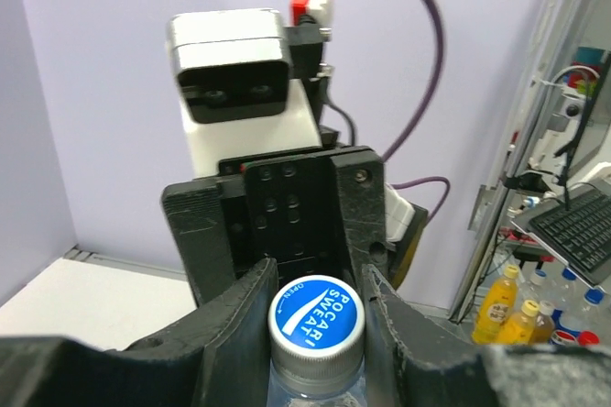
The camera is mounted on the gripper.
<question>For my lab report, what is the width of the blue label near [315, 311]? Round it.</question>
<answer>1 inch</answer>
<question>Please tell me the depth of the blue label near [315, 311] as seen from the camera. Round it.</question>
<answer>5 inches</answer>
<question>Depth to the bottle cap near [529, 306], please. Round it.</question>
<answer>31 inches</answer>
